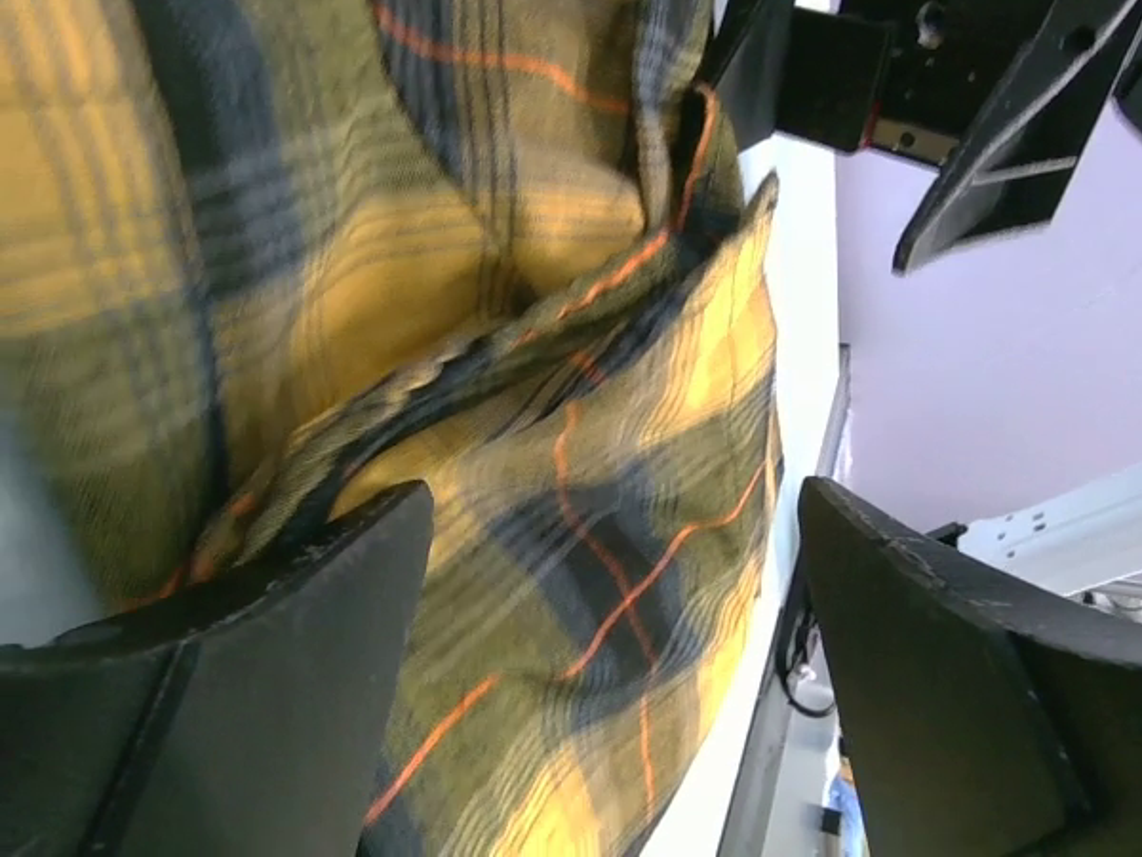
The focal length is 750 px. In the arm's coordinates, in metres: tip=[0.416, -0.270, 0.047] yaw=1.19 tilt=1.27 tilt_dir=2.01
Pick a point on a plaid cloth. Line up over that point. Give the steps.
Plaid cloth: at (552, 515)
Going straight down, the gripper lands at: (505, 471)
Error right in the picture ≈ 0.023 m
Error up in the picture ≈ -0.015 m
Picture right, in the arm's axes = (cos(yaw), sin(yaw)) = (cos(1.19), sin(1.19)) = (0.372, 0.928)
Picture up, in the arm's axes = (-sin(yaw), cos(yaw)) = (-0.928, 0.372)
Move = error right × picture right + error up × picture up = 0.023 × (0.372, 0.928) + (-0.015) × (-0.928, 0.372) = (0.022, 0.016) m
Target = tip + move = (0.416, -0.270) + (0.022, 0.016) = (0.438, -0.254) m
Distance to move = √(0.022² + 0.016²) = 0.027 m
Already lined up (within 0.02 m)? 0.027 ≥ 0.02, so no
